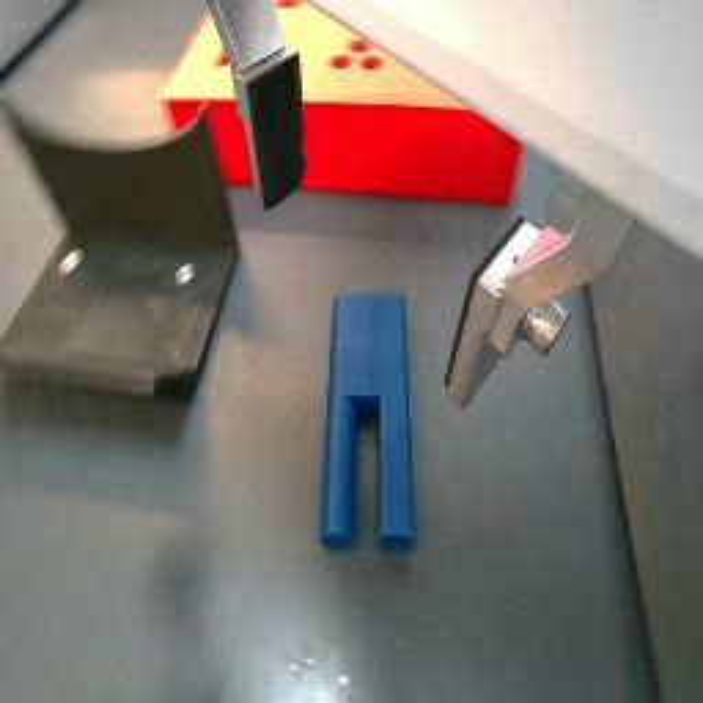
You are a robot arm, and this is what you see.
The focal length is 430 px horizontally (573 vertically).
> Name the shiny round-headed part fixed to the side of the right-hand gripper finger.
A metal bolt
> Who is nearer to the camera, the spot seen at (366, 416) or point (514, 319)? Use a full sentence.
Between the spot seen at (366, 416) and point (514, 319), the one that comes first in depth is point (514, 319).
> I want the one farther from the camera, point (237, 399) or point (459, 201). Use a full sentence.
Between point (459, 201) and point (237, 399), the one that lies farther from the camera is point (459, 201).
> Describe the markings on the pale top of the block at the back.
Small round red dots or holes
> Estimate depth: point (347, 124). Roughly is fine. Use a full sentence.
From where the picture was taken, point (347, 124) is about 10 in away.
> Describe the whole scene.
A two-fingered gripper hovers over a smooth grey surface with a blue forked plastic piece lying between and below its fingers. To the left stands a dark angled bracket with a curved cutout along its upper edge and two screws in its base. A red block with a pale yellow top sits at the back, and a large pale panel covers the upper right corner.
